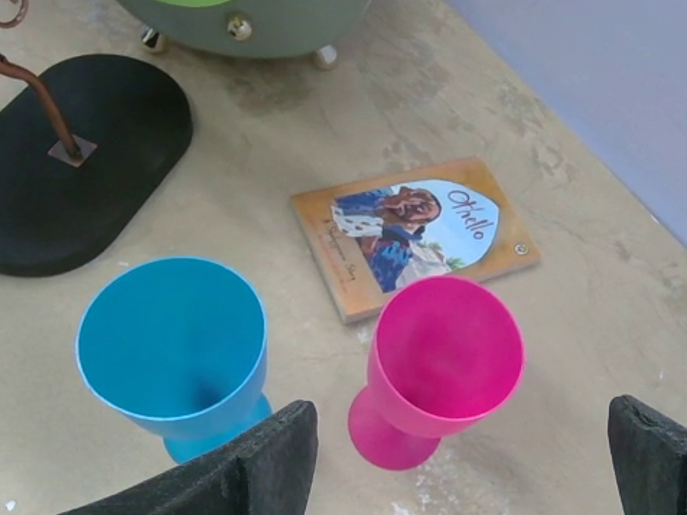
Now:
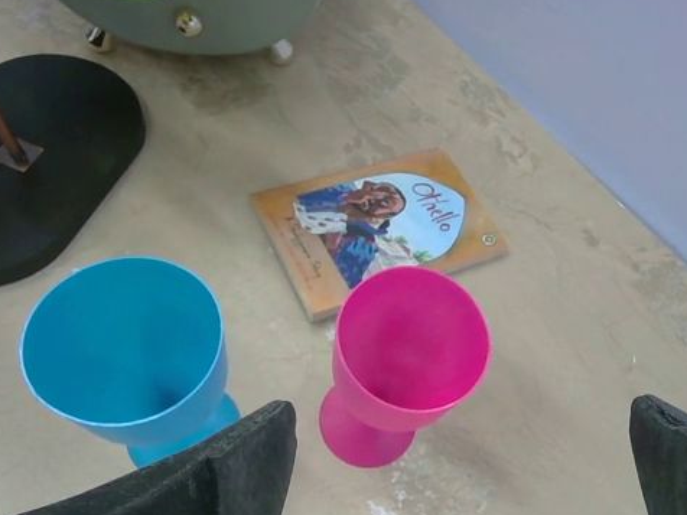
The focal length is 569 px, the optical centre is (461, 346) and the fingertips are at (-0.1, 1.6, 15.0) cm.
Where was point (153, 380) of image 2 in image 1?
[196, 376]
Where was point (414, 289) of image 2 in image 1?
[451, 298]
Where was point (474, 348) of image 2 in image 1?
[508, 359]
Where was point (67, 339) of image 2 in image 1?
[118, 334]
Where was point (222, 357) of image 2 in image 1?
[264, 356]
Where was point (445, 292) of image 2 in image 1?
[481, 302]
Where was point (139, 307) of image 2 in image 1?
[186, 305]
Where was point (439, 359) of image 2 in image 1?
[473, 368]
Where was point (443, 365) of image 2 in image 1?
[477, 374]
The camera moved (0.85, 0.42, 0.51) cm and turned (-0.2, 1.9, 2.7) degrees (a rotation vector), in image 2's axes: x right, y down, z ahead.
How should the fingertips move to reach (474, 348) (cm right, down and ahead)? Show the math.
Match in image 1: (508, 359)
Lens distortion: small, but the shift is too small to rely on once the turn is undone
Estimated depth ≈ 32.5 cm
Right of the camera = (x − centre x) × depth / focal length = (474 − 461) × 32.5 / 569 = 0.7 cm
Down from the camera = (y − centre y) × depth / focal length = (348 − 346) × 32.5 / 569 = 0.1 cm
From the fingertips = (right, down, depth) − fingertips = (0.7, 0.1, 32.5) − (-0.1, 1.6, 15.0) = (0.8, -1.5, 17.5) cm
Between the fingers? no
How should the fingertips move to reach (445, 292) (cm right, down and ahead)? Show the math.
Match in image 1: (481, 302)
Lens distortion: small
Without the rotation = (481, 302) rotated by (0.2, -1.9, -2.7) degrees = (460, 300)
Shift in x = 460 − 445 = 15 px
Pixels from centre = 460 − 461 = -1 px
Depth = (focal length × move right − pixels from centre × move ahead) / shift = (569 × 0.85 − (-1) × 0.51) / 15 = (483.65 − (-0.51)) / 15 = 484.16 / 15 = 32.3 cm
Right of the camera = (x − centre x) × depth / focal length = (445 − 461) × 32.3 / 569 = -0.9 cm
Down from the camera = (y − centre y) × depth / focal length = (292 − 346) × 32.3 / 569 = -3.1 cm
From the fingertips = (right, down, depth) − fingertips = (-0.9, -3.1, 32.3) − (-0.1, 1.6, 15.0) = (-0.8, -4.7, 17.3) cm
Between the fingers? no
